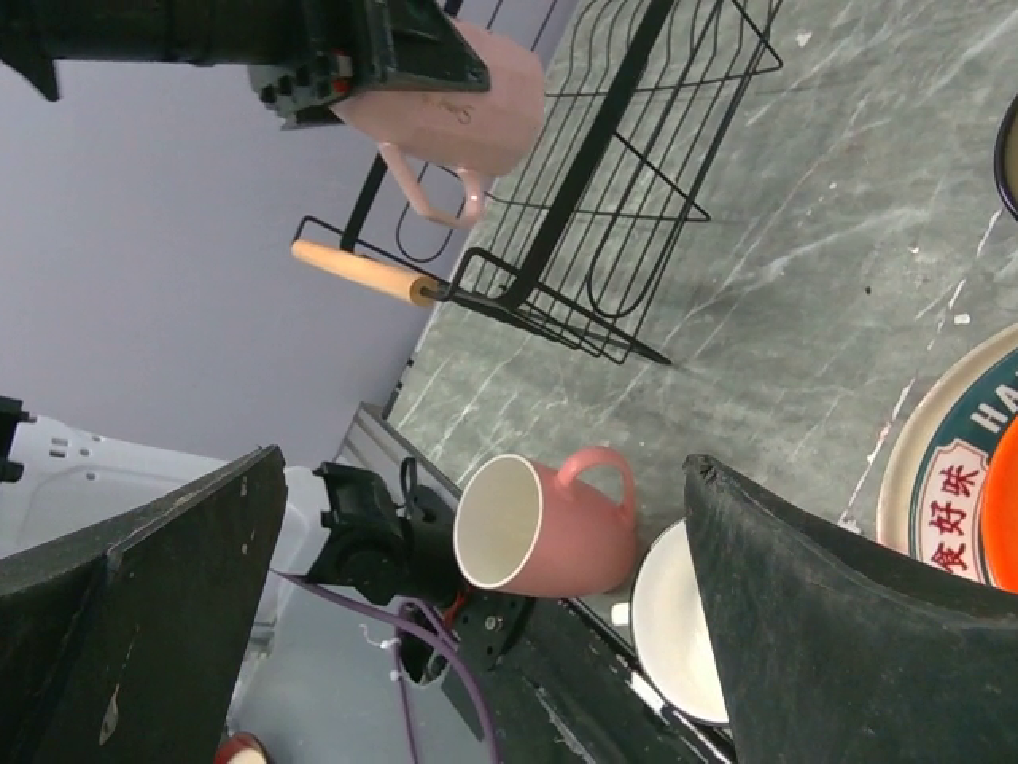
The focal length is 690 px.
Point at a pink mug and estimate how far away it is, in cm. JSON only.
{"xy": [546, 541], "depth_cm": 39.5}
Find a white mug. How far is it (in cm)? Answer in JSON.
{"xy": [664, 611], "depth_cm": 38.6}
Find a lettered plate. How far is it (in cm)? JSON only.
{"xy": [963, 414], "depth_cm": 31.1}
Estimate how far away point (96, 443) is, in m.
0.409
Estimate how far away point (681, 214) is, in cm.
52.9
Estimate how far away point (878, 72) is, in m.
0.439
